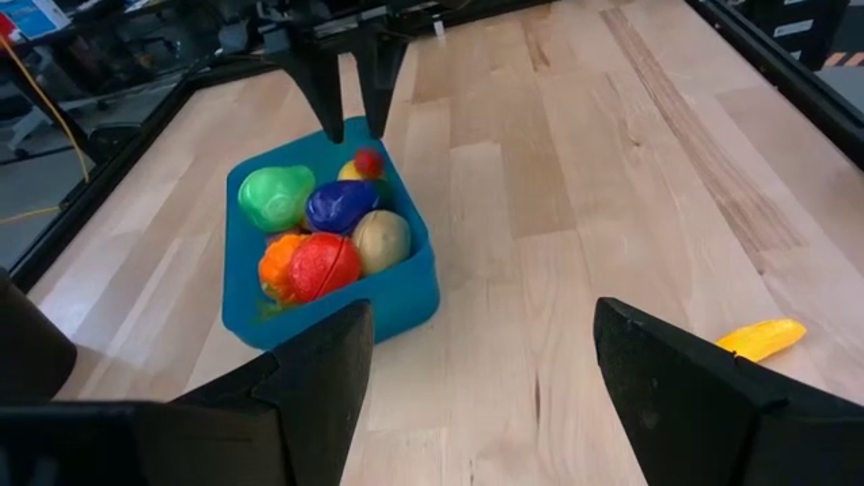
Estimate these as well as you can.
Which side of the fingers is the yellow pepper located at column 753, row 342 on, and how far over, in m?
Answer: Right 0.145m
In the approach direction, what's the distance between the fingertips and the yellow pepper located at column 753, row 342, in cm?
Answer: Approximately 8.7cm
